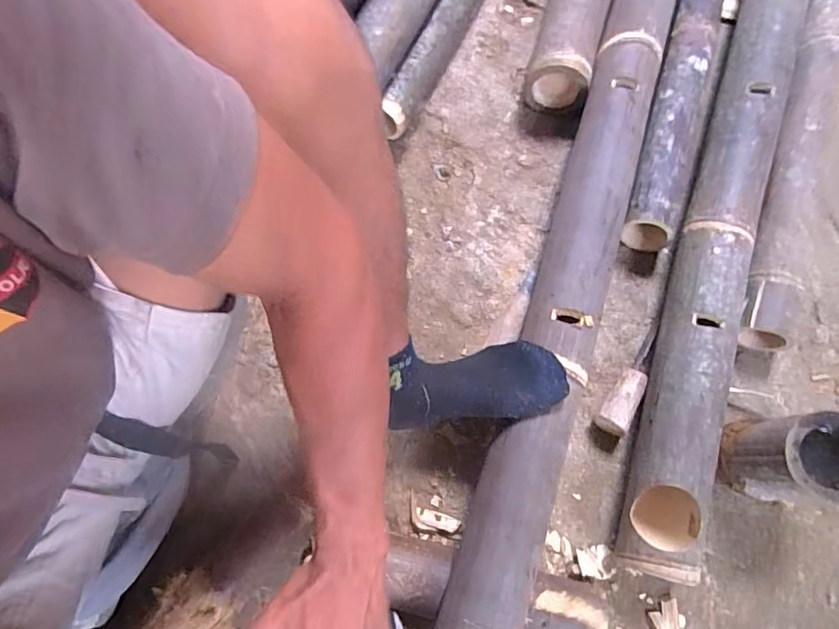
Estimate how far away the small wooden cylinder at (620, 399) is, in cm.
65.5
